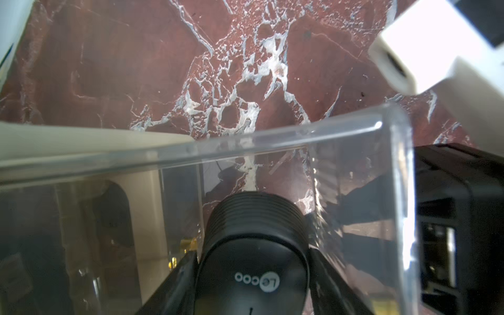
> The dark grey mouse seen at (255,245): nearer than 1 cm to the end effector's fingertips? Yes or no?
No.
